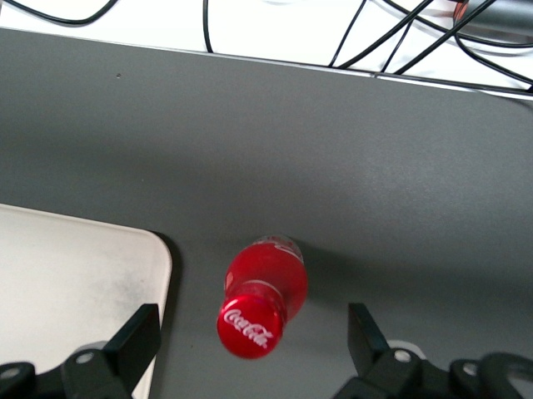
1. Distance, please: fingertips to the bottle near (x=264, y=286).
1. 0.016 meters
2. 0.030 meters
2. 0.030 meters
